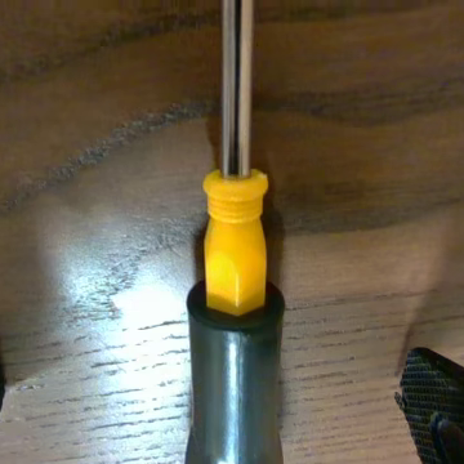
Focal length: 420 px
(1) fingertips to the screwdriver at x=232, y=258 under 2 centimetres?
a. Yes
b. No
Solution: b
